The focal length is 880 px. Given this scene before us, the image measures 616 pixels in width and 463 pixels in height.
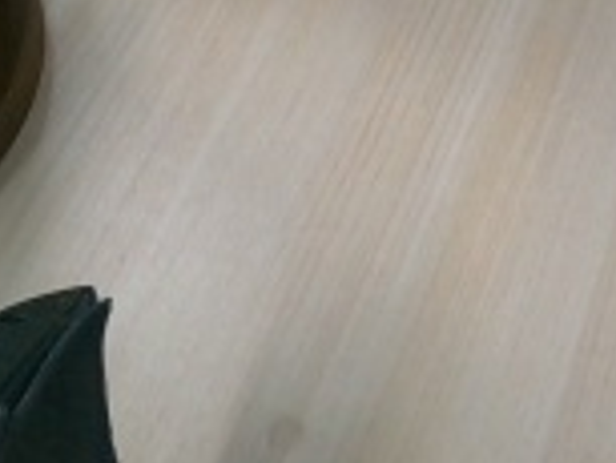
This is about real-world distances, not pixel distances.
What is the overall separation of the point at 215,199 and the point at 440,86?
5.3cm

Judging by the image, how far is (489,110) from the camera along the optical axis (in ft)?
0.590

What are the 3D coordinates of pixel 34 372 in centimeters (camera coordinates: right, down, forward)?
(-2.6, 1.3, 8.2)

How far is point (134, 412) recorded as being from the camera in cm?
14.7

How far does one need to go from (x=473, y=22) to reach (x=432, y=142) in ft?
0.108

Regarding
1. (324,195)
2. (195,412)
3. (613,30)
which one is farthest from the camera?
(613,30)

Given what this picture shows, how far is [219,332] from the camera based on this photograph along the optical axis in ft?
0.507

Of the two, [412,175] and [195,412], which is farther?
[412,175]

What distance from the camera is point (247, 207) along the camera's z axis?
0.546ft

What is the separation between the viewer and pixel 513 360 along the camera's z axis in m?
0.155

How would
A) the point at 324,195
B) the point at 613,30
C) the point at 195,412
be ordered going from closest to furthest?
the point at 195,412, the point at 324,195, the point at 613,30

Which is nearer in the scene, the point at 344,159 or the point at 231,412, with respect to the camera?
the point at 231,412

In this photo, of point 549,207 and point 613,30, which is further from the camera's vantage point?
point 613,30

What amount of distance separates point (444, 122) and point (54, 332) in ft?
0.356

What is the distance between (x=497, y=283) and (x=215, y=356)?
5.4 centimetres

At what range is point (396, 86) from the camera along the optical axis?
181 millimetres

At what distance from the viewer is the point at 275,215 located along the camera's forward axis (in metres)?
0.166

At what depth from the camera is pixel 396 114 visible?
7.01 inches

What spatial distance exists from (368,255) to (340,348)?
1.9 centimetres

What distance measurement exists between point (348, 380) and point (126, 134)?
0.065 meters

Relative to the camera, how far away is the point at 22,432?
7.7cm

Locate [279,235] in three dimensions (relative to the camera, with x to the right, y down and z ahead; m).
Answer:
(-0.005, 0.001, 0.164)

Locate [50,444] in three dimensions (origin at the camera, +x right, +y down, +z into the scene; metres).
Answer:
(-0.025, 0.021, 0.083)
